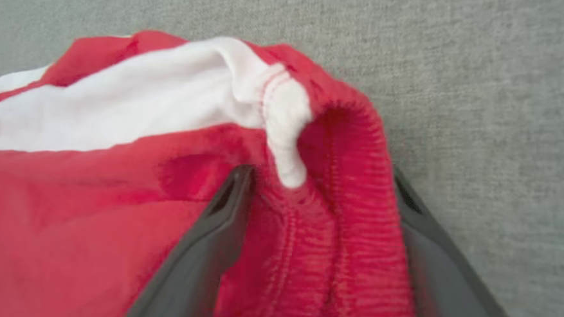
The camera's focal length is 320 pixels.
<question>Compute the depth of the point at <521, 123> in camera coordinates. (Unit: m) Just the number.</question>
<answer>0.076</answer>
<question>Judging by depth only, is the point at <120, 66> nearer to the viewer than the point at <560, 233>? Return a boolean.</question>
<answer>false</answer>
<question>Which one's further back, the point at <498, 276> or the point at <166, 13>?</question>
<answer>point at <166, 13></answer>
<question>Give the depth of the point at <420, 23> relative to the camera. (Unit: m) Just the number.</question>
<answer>0.093</answer>
